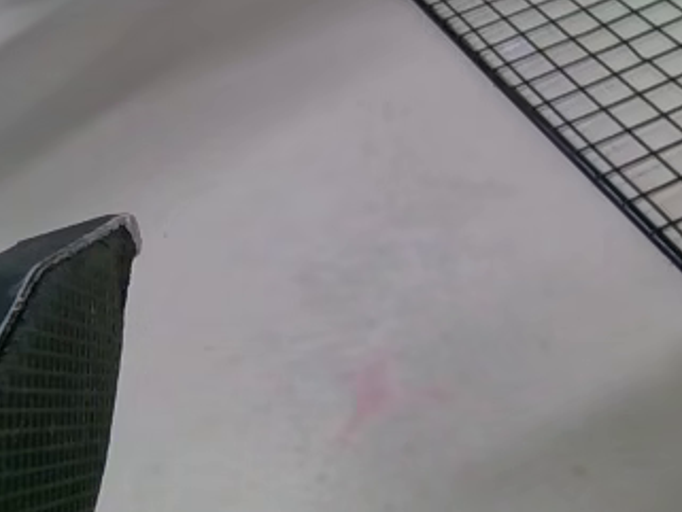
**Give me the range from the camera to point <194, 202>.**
28.3 cm.

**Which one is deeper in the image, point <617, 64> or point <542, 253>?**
Point <617, 64>.

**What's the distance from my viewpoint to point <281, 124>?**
29.9 cm.

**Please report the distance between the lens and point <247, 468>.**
21.2 cm.

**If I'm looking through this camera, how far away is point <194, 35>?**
35.7 cm.

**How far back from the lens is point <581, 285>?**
22.2 cm.

